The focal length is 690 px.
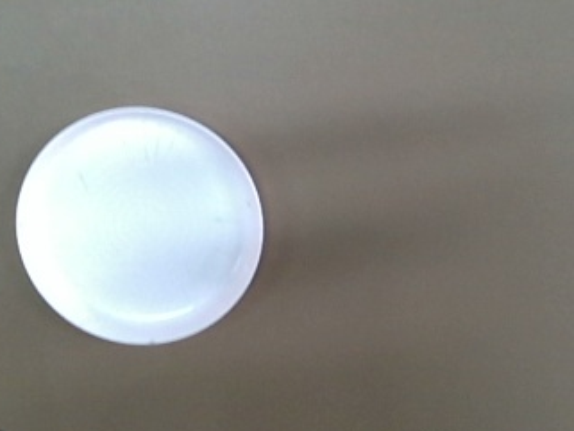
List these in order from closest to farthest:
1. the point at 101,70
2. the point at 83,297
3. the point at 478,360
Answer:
the point at 101,70, the point at 83,297, the point at 478,360

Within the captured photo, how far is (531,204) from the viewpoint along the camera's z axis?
0.560m

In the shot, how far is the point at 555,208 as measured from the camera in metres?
0.562

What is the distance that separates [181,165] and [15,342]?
200 mm

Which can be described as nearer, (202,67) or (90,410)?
(202,67)

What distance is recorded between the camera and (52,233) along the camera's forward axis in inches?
20.80

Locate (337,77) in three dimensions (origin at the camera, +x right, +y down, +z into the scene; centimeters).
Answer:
(3.7, -10.4, 52.1)

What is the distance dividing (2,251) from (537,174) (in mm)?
425

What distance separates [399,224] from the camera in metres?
0.555

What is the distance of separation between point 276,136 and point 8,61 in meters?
0.206

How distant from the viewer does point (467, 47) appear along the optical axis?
1.716 ft

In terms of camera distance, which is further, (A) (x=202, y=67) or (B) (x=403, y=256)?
(B) (x=403, y=256)

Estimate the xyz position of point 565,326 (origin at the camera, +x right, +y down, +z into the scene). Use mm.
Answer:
(234, 93, 590)

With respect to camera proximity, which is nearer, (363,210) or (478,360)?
(363,210)

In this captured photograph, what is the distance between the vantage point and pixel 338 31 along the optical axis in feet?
1.680

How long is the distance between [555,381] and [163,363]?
0.334 metres

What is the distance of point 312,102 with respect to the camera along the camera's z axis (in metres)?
0.524

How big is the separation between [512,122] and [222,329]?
0.925ft

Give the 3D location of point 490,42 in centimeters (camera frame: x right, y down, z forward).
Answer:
(15.3, -13.1, 52.3)

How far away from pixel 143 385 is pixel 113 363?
0.031 meters

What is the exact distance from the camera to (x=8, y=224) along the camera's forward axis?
52.9cm

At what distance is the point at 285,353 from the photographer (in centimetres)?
57.5

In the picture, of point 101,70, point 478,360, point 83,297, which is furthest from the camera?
point 478,360
